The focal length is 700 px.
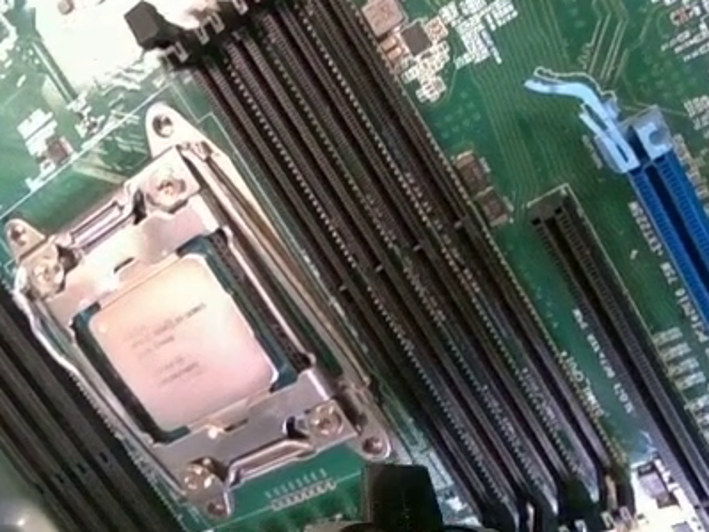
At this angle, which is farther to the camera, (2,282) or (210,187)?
(2,282)

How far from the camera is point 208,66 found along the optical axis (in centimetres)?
15.3

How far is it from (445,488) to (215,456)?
0.06 meters

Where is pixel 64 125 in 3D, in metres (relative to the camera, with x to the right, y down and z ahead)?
(-0.072, -0.035, 0.174)

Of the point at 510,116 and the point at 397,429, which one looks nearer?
the point at 510,116

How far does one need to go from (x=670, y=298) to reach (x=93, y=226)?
0.448 ft

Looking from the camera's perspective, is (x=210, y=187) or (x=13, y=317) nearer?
(x=210, y=187)

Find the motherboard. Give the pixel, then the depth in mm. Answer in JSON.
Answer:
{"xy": [523, 128], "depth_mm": 146}

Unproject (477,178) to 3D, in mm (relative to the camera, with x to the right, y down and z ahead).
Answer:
(26, -18, 151)

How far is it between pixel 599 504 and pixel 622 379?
33 millimetres

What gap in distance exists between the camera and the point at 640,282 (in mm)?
151

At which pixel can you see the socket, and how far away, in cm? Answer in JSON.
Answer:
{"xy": [199, 338], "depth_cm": 17.5}

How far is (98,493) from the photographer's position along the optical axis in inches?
8.29

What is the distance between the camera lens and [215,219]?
6.43 inches

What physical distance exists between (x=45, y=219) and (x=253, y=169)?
6.3cm

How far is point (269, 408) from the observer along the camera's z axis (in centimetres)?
17.8

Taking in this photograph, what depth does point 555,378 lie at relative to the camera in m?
0.16

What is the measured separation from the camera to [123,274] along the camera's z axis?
17.6cm

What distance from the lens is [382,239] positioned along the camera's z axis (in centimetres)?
16.0
